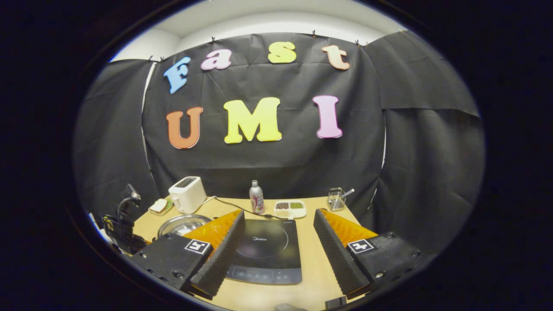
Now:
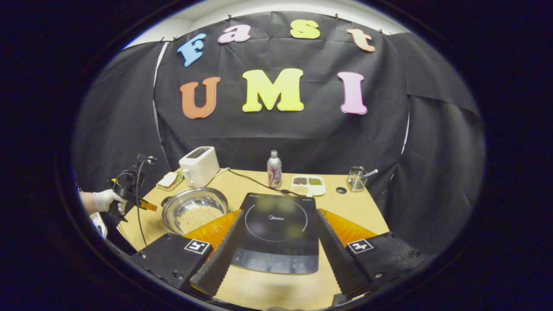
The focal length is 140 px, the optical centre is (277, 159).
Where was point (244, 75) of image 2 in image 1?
[225, 106]
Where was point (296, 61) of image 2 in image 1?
[273, 90]
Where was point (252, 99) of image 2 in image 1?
[233, 130]
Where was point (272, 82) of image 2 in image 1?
[251, 112]
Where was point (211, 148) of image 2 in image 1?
[198, 178]
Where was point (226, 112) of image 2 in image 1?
[210, 143]
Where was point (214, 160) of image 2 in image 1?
[200, 189]
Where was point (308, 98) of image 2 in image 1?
[286, 126]
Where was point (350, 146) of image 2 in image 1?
[328, 169]
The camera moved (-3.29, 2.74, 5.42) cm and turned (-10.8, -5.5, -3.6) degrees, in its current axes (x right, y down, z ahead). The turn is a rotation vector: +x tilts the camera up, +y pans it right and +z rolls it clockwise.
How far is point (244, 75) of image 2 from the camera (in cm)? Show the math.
Same point in image 1: (225, 106)
Lens distortion: too large to triangulate
Depth: about 66.8 cm
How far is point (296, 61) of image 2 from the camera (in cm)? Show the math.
Same point in image 1: (273, 90)
Lens distortion: too large to triangulate
Depth: about 62.6 cm
